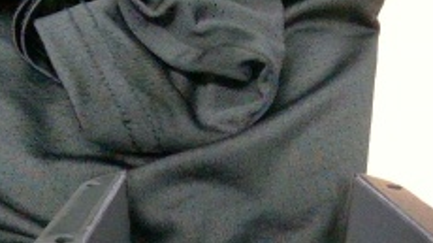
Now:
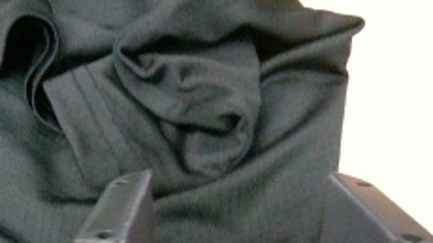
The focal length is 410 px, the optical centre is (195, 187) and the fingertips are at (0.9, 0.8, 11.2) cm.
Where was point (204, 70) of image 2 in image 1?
[221, 12]
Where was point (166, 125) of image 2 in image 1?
[176, 74]
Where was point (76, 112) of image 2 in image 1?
[73, 54]
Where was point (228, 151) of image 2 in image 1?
[247, 105]
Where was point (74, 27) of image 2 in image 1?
out of view
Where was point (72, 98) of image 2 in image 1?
[68, 40]
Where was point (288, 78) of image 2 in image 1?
[315, 27]
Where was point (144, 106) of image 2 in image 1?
[151, 51]
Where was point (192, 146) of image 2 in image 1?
[205, 100]
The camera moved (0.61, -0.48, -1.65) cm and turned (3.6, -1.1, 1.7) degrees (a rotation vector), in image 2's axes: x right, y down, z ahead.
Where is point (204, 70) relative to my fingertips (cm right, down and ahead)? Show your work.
Same point in image 1: (221, 12)
Lens distortion: small
With the camera's turn undone = (221, 12) rotated by (-3.6, 1.1, -1.7) degrees = (223, 41)
Parallax in y = 41 - 70 = -29 px
Pixels from centre = 41 - 187 = -146 px
Depth = (focal length × move down - pixels from centre × move ahead) / parallax = (410 × (-0.48) - (-146) × (-1.65)) / (-29) = (-196.8 - 240.9) / (-29) = -437.7 / (-29) = 15.1 cm
Right of the camera = (x - centre x) × depth / focal length = (204 - 195) × 15.1 / 410 = 0.3 cm
Down from the camera = (y - centre y) × depth / focal length = (70 - 187) × 15.1 / 410 = -4.3 cm
From the fingertips = (right, down, depth) - fingertips = (0.3, -4.3, 15.1) - (0.9, 0.8, 11.2) = (-0.6, -5.1, 3.9) cm
Between the fingers? no
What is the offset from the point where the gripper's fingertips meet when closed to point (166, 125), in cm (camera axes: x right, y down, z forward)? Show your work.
Same point in image 1: (176, 74)
Lens distortion: small
With the camera's turn undone = (176, 74) rotated by (-3.6, 1.1, -1.7) degrees = (181, 102)
Parallax in y = 102 - 125 = -23 px
Pixels from centre = 102 - 187 = -85 px
Depth = (focal length × move down - pixels from centre × move ahead) / parallax = (410 × (-0.48) - (-85) × (-1.65)) / (-23) = (-196.8 - 140.25) / (-23) = -337.05 / (-23) = 14.7 cm
Right of the camera = (x - centre x) × depth / focal length = (166 - 195) × 14.7 / 410 = -1.0 cm
Down from the camera = (y - centre y) × depth / focal length = (125 - 187) × 14.7 / 410 = -2.2 cm
From the fingertips = (right, down, depth) - fingertips = (-1.0, -2.2, 14.7) - (0.9, 0.8, 11.2) = (-1.9, -3.0, 3.5) cm
Between the fingers? no
